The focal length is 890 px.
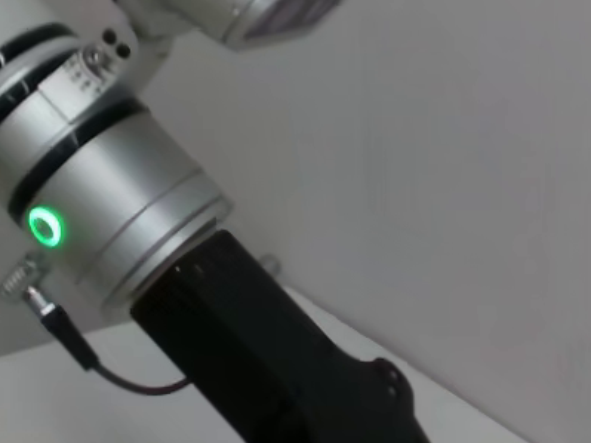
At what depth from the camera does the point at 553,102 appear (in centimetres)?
53.3

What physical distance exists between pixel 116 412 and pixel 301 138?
10.46 inches

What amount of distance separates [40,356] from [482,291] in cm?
36.7

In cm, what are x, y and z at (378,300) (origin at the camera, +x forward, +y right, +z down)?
(71.3, 6.5, 6.2)

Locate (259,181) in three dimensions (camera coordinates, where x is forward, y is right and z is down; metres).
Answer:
(0.822, -0.033, -0.037)

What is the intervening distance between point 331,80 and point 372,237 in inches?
4.97

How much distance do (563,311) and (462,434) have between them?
0.117 metres

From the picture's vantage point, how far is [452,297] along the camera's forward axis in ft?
2.111

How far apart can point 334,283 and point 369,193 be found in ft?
0.344

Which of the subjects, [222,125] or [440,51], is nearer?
[440,51]

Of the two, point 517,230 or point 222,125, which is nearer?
point 517,230

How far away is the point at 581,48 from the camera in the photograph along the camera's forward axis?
0.509 metres

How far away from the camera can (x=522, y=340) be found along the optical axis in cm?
60.0

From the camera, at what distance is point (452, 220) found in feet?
2.043

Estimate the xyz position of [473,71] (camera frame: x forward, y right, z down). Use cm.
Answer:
(57.3, 11.2, -9.5)

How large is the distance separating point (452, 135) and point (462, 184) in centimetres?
3.4

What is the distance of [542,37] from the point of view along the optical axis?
0.526m

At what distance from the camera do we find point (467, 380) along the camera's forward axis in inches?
25.76

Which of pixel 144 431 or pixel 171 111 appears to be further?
pixel 171 111

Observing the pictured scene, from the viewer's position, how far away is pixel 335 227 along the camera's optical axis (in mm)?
738

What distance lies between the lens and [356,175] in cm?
69.8
